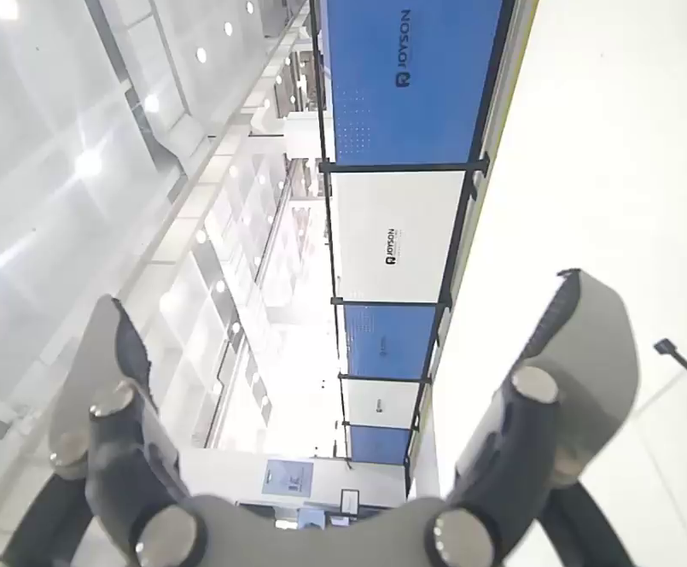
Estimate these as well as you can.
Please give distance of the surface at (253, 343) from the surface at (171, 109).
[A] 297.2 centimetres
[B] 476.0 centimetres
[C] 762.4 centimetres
A
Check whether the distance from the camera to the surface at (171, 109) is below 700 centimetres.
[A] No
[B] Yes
B
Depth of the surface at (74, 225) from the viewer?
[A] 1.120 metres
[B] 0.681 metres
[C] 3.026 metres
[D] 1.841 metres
C
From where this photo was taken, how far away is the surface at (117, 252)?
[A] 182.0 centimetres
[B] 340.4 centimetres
B
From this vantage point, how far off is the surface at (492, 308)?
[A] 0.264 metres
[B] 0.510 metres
B
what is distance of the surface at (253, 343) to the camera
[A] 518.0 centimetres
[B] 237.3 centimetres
A
